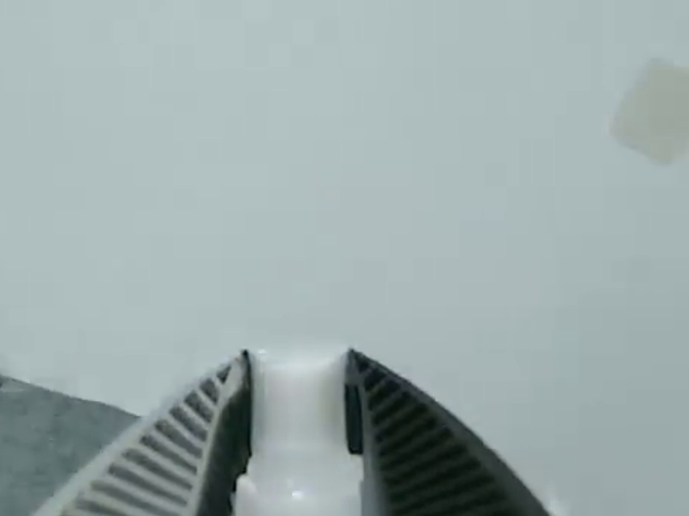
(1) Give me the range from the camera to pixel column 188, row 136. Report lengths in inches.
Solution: 18.8
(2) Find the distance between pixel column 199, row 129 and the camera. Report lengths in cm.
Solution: 47.5
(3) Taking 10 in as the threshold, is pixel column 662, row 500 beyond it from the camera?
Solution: Yes
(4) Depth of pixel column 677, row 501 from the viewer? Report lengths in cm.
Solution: 61.0
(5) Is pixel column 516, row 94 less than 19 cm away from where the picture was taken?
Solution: No
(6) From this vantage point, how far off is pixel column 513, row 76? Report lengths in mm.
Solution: 448
